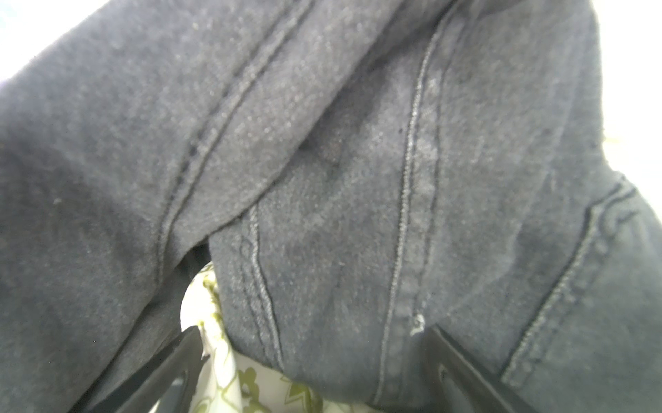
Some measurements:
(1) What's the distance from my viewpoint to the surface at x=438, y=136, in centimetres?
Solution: About 6.6 centimetres from the camera.
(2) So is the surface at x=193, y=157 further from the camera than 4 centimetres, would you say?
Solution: Yes.
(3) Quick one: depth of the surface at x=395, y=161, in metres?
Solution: About 0.066 metres from the camera.
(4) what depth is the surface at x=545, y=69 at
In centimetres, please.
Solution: 6.4 centimetres.
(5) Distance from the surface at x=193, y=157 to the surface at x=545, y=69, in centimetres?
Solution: I'd say 9.9 centimetres.
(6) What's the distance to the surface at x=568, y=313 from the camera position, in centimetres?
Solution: The camera is 8.1 centimetres from the surface at x=568, y=313.
